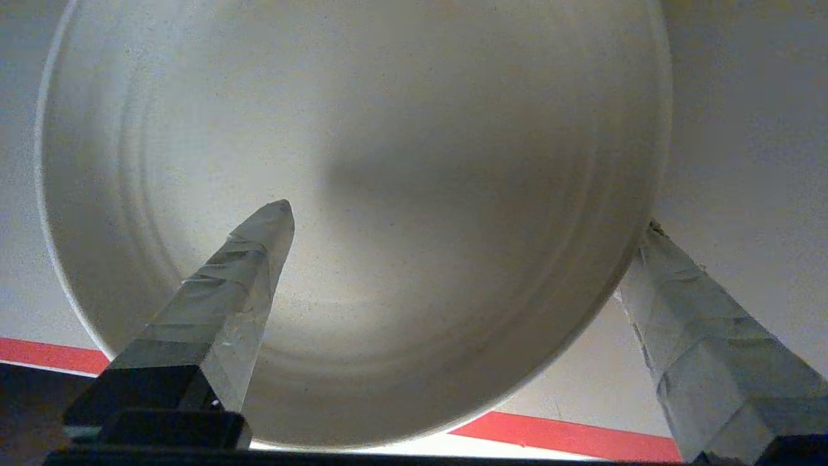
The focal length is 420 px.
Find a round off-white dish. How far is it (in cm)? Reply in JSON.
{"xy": [363, 213], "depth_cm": 14.8}
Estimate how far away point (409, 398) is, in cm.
12.6
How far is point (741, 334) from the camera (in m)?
0.076
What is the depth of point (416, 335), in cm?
14.0
